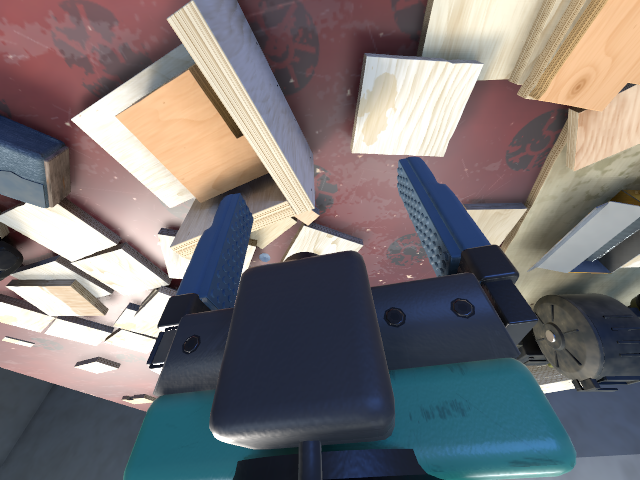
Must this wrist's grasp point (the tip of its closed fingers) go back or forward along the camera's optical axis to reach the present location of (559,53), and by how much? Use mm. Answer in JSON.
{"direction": "forward", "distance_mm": 43}

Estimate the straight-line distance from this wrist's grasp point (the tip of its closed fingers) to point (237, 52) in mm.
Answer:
94

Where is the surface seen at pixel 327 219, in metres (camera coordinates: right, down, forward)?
(0.010, -0.026, 0.318)

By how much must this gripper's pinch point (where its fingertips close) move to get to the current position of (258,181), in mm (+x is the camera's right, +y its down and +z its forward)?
(-57, -30, 105)

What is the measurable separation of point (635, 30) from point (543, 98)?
0.166 feet

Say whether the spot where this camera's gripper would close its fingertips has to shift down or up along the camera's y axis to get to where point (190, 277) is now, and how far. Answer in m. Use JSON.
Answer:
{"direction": "down", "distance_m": 0.038}

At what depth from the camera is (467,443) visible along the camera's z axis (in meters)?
0.04

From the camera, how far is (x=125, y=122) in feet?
0.58

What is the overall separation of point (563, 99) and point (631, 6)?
5.0cm

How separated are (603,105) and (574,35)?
62mm

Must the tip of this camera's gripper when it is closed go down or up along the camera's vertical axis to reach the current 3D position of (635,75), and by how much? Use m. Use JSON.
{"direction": "up", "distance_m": 0.089}

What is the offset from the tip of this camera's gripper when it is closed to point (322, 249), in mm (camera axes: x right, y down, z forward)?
(3, 38, 214)

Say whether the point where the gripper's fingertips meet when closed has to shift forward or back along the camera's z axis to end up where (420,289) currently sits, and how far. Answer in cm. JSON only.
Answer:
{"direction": "back", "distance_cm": 6.7}

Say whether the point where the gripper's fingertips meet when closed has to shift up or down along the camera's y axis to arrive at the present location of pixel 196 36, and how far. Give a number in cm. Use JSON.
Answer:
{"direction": "up", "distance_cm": 7.2}

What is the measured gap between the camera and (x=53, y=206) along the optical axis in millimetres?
252

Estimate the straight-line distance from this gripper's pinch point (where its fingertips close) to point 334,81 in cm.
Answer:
13.8

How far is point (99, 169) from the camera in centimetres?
25.8

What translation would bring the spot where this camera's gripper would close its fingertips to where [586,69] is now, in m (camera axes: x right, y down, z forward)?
(0.180, -0.090, 0.042)

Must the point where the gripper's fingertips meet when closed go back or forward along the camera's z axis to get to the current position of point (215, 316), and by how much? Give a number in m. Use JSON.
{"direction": "back", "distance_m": 0.060}

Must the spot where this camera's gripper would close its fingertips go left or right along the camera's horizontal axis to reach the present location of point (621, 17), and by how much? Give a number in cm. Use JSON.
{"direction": "right", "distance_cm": 18.1}
